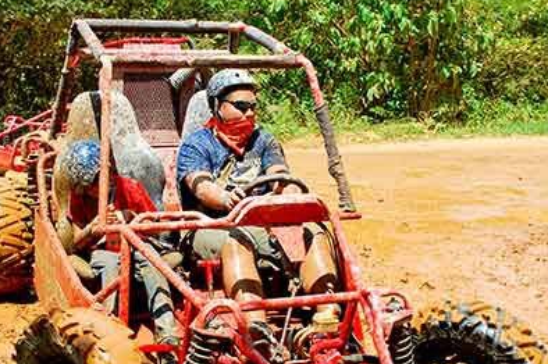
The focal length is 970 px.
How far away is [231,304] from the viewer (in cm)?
347

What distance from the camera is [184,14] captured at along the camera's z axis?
1632 centimetres

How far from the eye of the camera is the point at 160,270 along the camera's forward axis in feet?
12.6

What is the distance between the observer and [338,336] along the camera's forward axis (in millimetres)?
3902

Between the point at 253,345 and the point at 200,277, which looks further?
the point at 200,277

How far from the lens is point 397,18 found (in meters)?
15.5

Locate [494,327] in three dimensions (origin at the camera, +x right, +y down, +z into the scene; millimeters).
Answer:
(923, 610, 4085)

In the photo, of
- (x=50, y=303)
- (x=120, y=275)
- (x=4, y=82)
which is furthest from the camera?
(x=4, y=82)

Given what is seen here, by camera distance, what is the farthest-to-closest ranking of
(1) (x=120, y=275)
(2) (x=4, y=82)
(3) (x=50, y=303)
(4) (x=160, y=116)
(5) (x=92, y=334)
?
(2) (x=4, y=82) → (4) (x=160, y=116) → (3) (x=50, y=303) → (1) (x=120, y=275) → (5) (x=92, y=334)

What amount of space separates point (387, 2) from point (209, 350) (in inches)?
505

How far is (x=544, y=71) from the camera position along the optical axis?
18.8 metres

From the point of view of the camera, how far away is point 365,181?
10747 millimetres

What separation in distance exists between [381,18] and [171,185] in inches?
432

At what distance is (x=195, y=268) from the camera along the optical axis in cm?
433

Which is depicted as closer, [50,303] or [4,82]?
[50,303]

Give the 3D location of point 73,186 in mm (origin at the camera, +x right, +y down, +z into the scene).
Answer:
(-1020, 25, 4864)

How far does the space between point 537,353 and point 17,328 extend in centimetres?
323

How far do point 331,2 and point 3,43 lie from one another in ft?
17.7

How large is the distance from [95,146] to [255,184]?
3.28 feet

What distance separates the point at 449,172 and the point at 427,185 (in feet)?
3.39

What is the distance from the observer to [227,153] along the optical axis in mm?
4894

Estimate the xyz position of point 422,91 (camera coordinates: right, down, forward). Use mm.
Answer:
(2514, -1548, 16537)

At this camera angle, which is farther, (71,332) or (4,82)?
(4,82)
